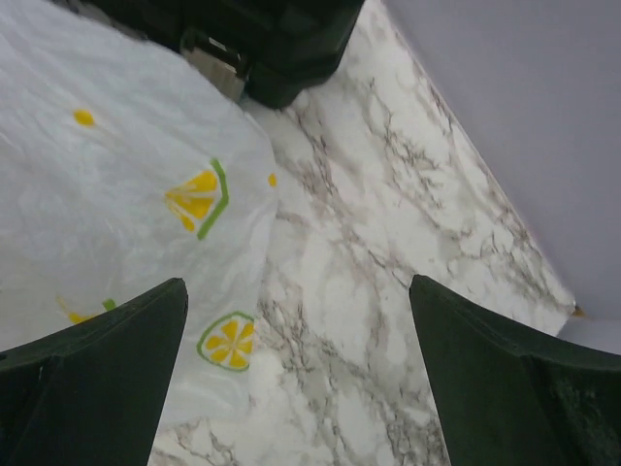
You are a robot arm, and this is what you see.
### does point (x=351, y=94) exceed 0.9 m in distance from the camera
Return a boolean.
false

### does point (x=107, y=323) exceed 0.2 m in distance from the camera
Return a boolean.
false

### does point (x=319, y=343) exceed 0.24 m in distance from the camera
Return a boolean.
true

### does point (x=414, y=28) exceed 0.4 m in distance from the camera
Return a boolean.
true

### does point (x=546, y=174) exceed 1 m in distance from the camera
Return a boolean.
false

### does point (x=497, y=339) exceed 0.17 m in distance from the camera
Return a boolean.
false

### Point (x=497, y=339) is how far from point (x=322, y=144)?
0.408 m

